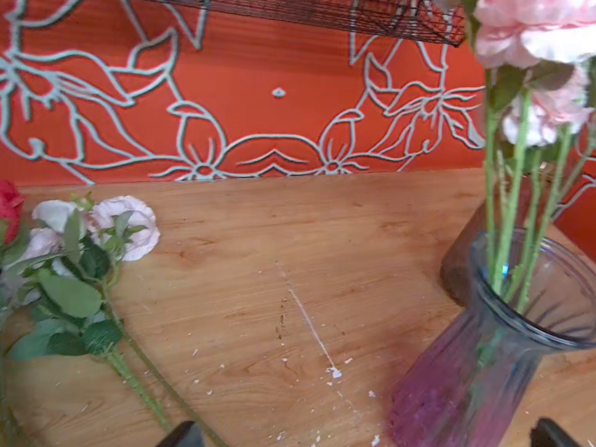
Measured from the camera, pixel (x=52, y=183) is 59.6 cm away.
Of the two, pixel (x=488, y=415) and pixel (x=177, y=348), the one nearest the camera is pixel (x=488, y=415).
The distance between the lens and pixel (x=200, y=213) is 57.3 cm.
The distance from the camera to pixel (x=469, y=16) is 21.7 cm.
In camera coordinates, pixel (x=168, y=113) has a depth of 58.6 cm.
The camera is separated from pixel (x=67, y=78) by 52.7 cm.
